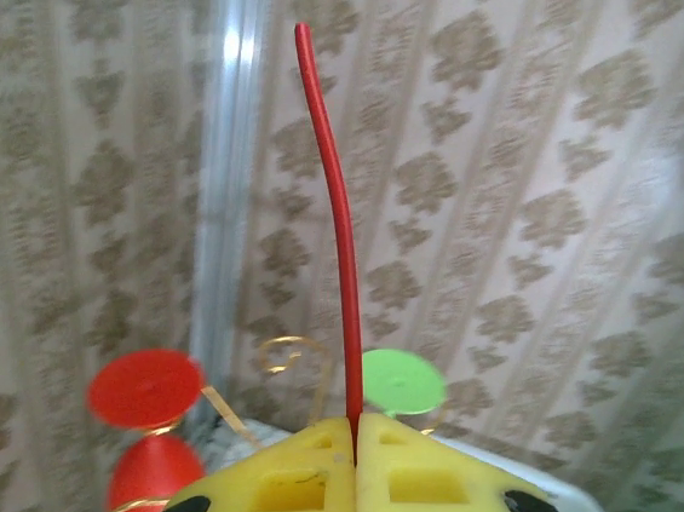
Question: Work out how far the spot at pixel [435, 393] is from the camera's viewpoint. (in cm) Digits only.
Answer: 36

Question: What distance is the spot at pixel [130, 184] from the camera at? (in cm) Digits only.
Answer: 40

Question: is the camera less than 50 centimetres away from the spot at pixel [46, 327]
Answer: yes

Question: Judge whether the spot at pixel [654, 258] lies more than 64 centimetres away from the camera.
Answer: no

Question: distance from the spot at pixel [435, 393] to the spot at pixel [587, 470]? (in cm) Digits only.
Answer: 43

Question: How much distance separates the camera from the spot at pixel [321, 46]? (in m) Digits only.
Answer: 0.48

